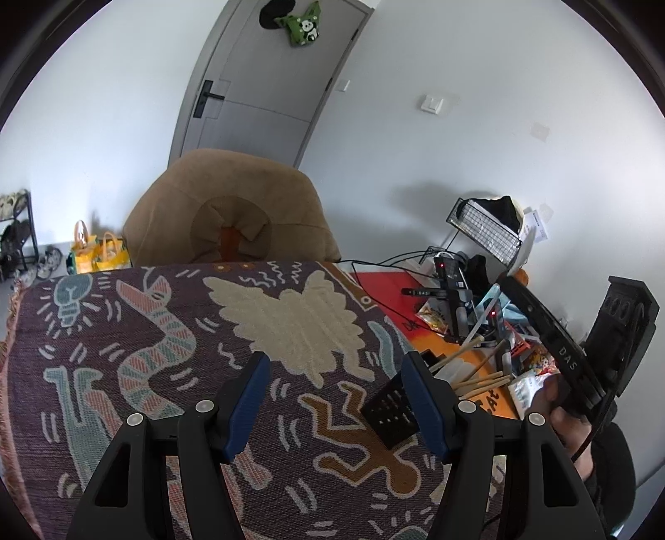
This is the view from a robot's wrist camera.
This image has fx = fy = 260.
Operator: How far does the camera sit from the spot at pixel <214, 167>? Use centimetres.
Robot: 53.2 centimetres
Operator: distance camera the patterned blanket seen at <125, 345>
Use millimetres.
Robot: 241 millimetres
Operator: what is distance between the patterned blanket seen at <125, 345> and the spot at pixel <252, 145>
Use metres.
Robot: 1.491 metres
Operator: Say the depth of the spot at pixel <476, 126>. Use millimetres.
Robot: 714 millimetres
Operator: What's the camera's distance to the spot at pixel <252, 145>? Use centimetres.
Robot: 135.2 centimetres
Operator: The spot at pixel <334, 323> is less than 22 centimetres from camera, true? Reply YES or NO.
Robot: NO
